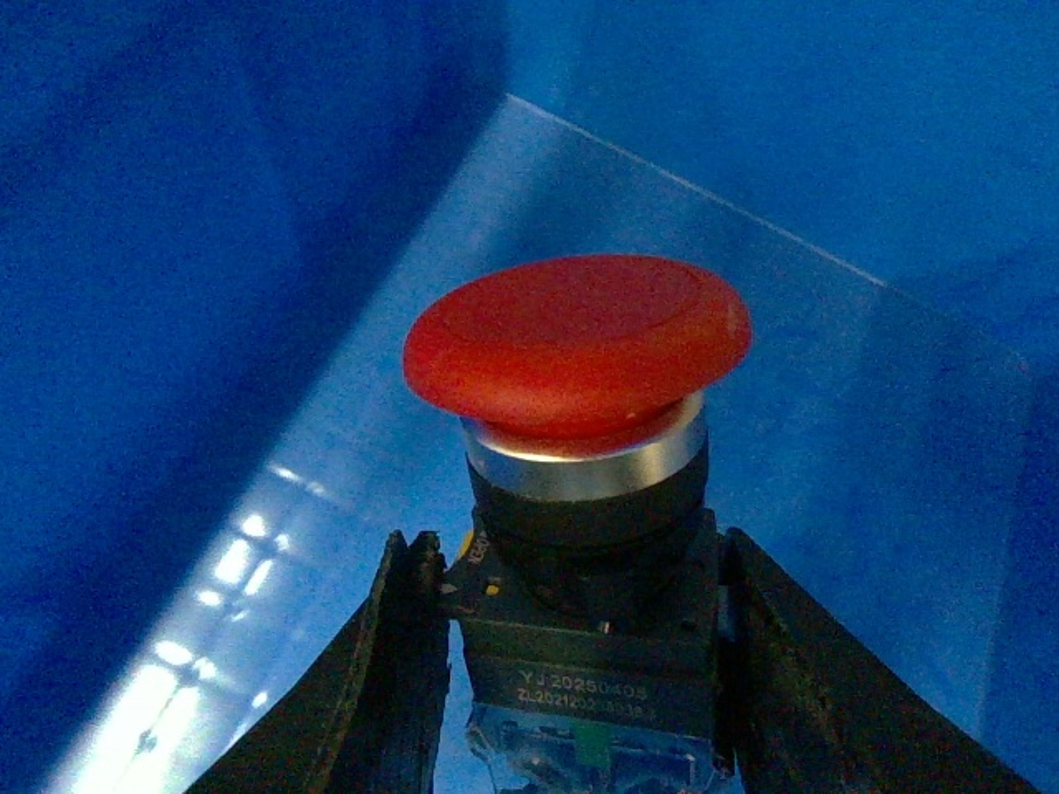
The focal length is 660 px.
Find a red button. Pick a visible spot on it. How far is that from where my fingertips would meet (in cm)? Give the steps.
Where the fingertips would meet: pixel (582, 553), depth ~ 10.0 cm
Red button: pixel (575, 346), depth ~ 6.8 cm
Forward = object depth - fingertip depth = 6.8 - 10.0 = -3.2 cm
Right of the fingertips ~ -0.3 cm
Down from the fingertips ~ -2.9 cm
Distance = sqrt(forward**2 + right**2 + down**2) = sqrt((-3.2)**2 + (-0.3)**2 + (-2.9)**2) = 4.3 cm
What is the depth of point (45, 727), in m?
0.19
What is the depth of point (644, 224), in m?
0.30
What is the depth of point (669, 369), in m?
0.07
